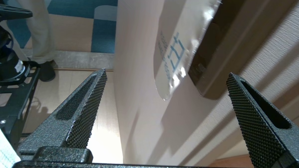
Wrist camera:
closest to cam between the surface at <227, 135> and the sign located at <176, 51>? sign located at <176, 51>
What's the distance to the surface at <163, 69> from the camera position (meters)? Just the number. 0.153
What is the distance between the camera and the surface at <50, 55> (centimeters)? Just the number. 119.3
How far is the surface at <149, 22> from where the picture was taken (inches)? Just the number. 15.3
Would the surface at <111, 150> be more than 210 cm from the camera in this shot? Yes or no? No
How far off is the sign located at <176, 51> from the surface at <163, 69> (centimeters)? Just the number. 3.0
